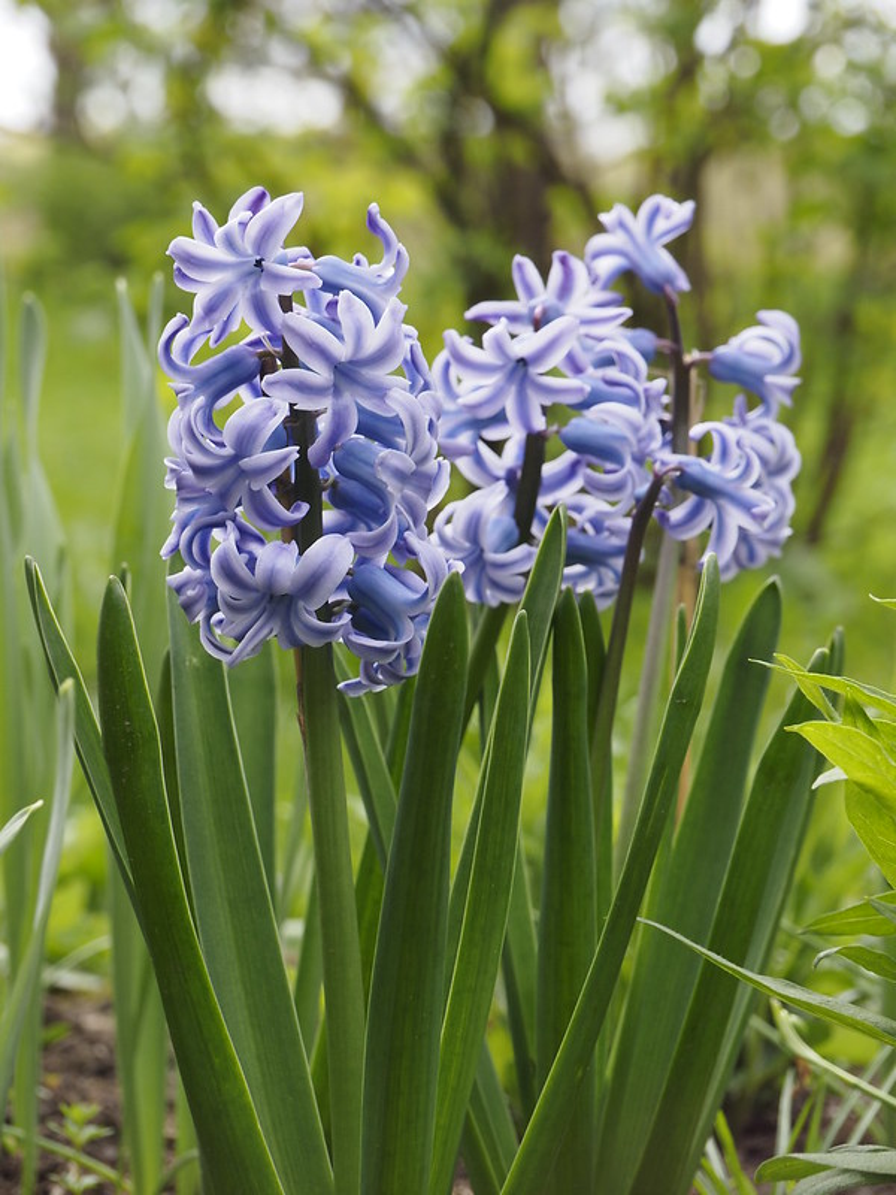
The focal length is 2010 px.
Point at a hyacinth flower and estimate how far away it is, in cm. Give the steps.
Position in the image: (610, 423)
Endpoints: (436, 519), (792, 321)
Span in pixels = √((792 - 436)² + (519 - 321)²) = 407 px
Physical span ≈ 10.1 cm
Depth = focal length × physical span / span in pixels = 2010 × 10.1 / 407 = 49.9 cm
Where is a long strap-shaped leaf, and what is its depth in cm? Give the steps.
Position in the image: (82, 716)
Endpoints: (29, 557), (136, 907)
Span in pixels = √((136 - 29)² + (907 - 557)²) = 366 px
Physical span ≈ 8.1 cm
Depth = focal length × physical span / span in pixels = 2010 × 8.1 / 366 = 44.5 cm
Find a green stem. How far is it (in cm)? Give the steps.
Position in the image: (332, 835)
Endpoints: (287, 298), (354, 1194)
Span in pixels = √((354 - 287)² + (1194 - 298)²) = 899 px
Physical span ≈ 19.9 cm
Depth = focal length × physical span / span in pixels = 2010 × 19.9 / 899 = 44.5 cm
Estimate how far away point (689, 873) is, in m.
0.504
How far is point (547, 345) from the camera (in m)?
0.464
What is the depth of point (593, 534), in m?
0.522
